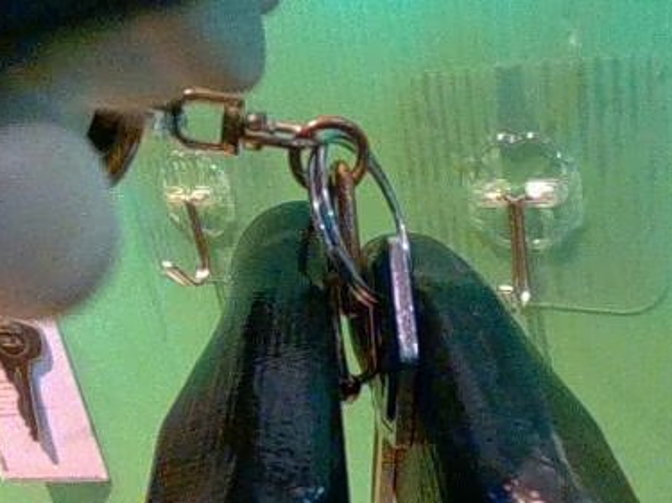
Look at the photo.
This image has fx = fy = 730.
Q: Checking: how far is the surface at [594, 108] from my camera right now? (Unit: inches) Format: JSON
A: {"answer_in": 5.6}
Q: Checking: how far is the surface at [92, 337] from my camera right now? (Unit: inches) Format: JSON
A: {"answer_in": 9.7}
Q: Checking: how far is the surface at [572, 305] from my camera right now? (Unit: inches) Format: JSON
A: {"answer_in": 6.4}
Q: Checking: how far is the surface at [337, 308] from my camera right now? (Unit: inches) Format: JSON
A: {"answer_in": 3.0}
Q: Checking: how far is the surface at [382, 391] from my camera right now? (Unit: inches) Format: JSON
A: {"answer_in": 3.0}
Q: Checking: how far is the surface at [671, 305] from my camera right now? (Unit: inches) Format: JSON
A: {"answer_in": 6.0}
